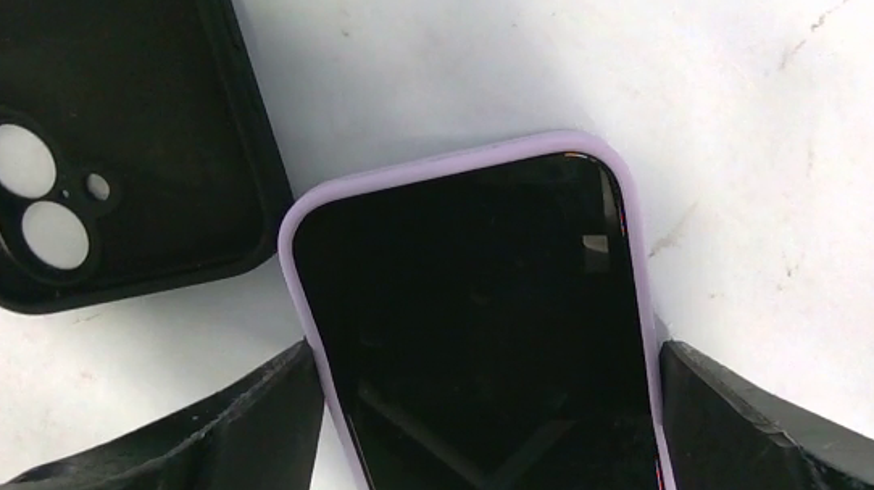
<question>Are your fingers closer to the black phone case at pixel x=110, y=49 or the lilac phone case at pixel x=541, y=145?</question>
<answer>The lilac phone case.</answer>
